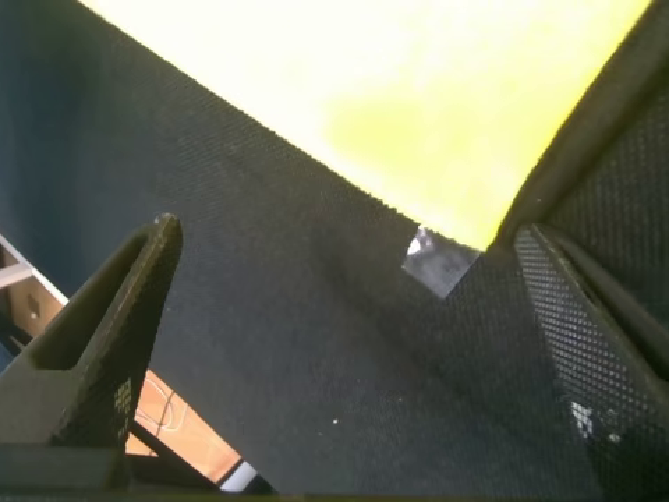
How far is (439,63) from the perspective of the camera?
0.119m

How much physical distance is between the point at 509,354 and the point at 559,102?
0.075 meters

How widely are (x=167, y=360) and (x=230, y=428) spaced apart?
0.177ft

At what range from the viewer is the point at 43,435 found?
64 mm

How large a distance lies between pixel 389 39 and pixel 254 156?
67mm

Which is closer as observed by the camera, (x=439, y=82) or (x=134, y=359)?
(x=134, y=359)

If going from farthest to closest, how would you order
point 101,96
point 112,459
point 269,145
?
point 101,96 → point 269,145 → point 112,459

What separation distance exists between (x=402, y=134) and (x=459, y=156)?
18mm

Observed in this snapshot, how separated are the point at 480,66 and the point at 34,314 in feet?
8.344

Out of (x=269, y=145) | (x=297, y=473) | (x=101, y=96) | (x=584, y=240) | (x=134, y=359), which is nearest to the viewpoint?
(x=134, y=359)

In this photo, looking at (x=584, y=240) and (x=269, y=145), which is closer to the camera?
(x=584, y=240)

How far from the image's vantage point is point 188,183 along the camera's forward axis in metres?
0.194

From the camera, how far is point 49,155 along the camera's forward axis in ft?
0.814

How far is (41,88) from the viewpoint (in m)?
0.229

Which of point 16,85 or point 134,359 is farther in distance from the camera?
point 16,85

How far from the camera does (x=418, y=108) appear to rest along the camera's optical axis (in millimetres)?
126

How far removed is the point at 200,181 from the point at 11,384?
0.129 meters

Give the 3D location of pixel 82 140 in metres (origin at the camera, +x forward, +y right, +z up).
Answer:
(0.225, -0.129, 0.057)

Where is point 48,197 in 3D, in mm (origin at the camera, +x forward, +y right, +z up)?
(266, -175, 33)

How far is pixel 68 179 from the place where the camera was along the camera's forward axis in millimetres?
246

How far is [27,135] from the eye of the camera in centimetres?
25.4

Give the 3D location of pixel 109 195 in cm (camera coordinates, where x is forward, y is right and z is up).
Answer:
(23.0, -11.7, 2.9)

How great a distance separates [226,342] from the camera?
0.723 ft
